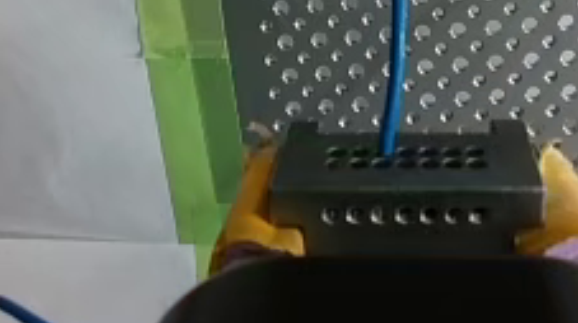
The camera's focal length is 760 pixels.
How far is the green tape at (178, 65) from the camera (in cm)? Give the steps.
Real span ~ 4.6 cm
Edges: (152, 70), (227, 58)
Span in pixels = sqrt((227 - 152)**2 + (70 - 58)**2) = 76 px
Depth = focal length * real span / span in pixels = 760 * 4.6 / 76 = 46.0 cm
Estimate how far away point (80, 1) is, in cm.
45.0
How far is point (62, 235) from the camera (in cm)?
49.1
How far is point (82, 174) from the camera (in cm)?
47.7
